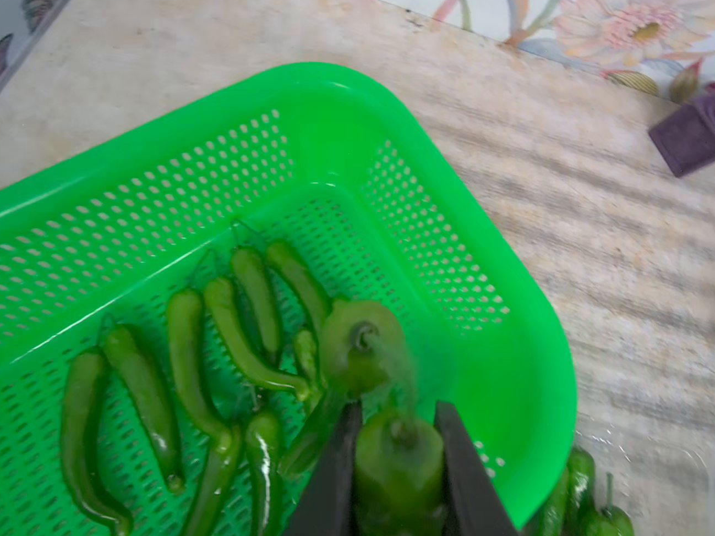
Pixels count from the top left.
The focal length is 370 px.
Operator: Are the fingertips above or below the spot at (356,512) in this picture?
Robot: above
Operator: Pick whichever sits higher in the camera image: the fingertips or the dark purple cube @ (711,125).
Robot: the dark purple cube @ (711,125)
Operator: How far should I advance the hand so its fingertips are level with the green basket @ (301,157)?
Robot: approx. 20.6 cm
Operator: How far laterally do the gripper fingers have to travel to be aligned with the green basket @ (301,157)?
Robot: 7.5 cm to the left
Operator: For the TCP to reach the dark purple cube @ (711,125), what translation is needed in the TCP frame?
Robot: 28.2 cm to the right, 0.7 cm up and 27.0 cm forward
